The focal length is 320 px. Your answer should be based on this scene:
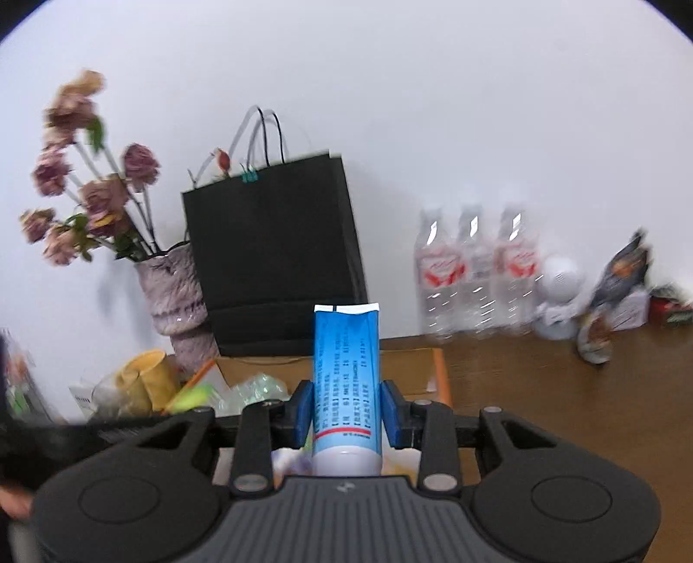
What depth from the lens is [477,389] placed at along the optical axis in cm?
40.1

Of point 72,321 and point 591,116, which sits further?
point 72,321

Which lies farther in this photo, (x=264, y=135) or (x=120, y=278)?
(x=120, y=278)

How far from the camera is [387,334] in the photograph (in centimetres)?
59.0

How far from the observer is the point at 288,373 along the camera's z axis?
42.6 centimetres

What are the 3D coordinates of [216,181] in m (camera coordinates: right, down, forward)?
(-0.194, -0.193, 0.420)

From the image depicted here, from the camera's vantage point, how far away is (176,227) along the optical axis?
0.57 m

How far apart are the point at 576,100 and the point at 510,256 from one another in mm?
316

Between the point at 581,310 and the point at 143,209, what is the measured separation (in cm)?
78.2

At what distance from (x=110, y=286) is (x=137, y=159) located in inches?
18.45

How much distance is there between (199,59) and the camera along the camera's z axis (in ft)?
1.41

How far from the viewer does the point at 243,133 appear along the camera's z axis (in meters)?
0.48

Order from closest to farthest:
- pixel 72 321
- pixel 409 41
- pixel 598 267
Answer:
pixel 409 41, pixel 598 267, pixel 72 321

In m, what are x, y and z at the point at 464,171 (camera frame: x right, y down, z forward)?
(0.183, -0.221, 0.450)

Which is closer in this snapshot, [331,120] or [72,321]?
[331,120]

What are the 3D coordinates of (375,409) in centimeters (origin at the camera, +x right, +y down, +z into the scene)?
(1.1, 3.9, 12.5)

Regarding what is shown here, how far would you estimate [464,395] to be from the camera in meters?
0.40

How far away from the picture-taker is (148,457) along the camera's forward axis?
0.06 meters

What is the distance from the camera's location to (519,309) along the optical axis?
1.665 ft

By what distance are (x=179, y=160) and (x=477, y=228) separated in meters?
0.56

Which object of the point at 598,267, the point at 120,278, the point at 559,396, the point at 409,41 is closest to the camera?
the point at 559,396

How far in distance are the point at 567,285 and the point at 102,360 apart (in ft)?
3.85

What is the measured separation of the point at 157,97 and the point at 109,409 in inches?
23.34
